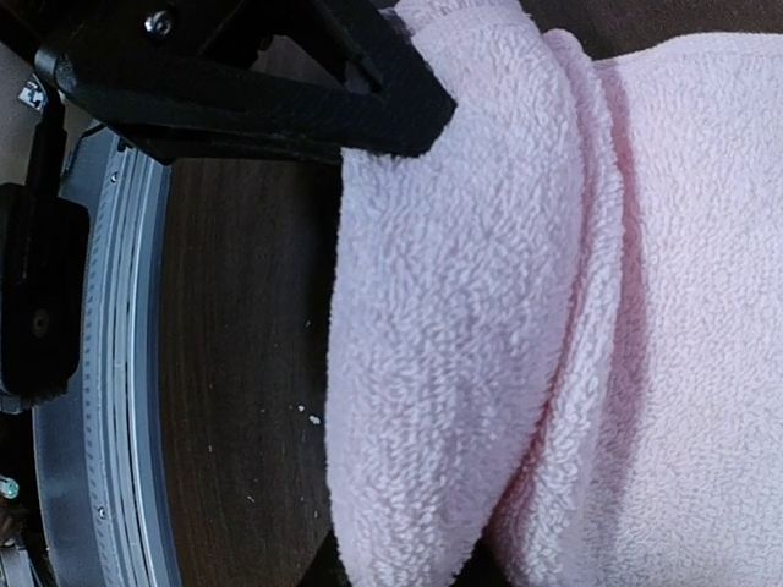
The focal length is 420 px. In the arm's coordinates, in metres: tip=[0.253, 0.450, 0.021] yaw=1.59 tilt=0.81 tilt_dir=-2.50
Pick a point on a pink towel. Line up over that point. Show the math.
Pink towel: pixel (556, 349)
Going straight down, the gripper lands at: (419, 505)
Offset right in the picture ≈ 0.040 m
Offset up in the picture ≈ 0.037 m
Picture right, in the arm's axes = (cos(yaw), sin(yaw)) = (cos(1.59), sin(1.59)) = (-0.019, 1.000)
Picture up, in the arm's axes = (-sin(yaw), cos(yaw)) = (-1.000, -0.019)
Move = offset right × picture right + offset up × picture up = 0.040 × (-0.019, 1.000) + 0.037 × (-1.000, -0.019) = (-0.038, 0.039) m
Target = tip + move = (0.253, 0.450) + (-0.038, 0.039) = (0.215, 0.489) m
Length of the move = √((-0.038)² + 0.039²) = 0.054 m
Lined up to begin with (within 0.02 m)? 0.054 ≥ 0.02, so no
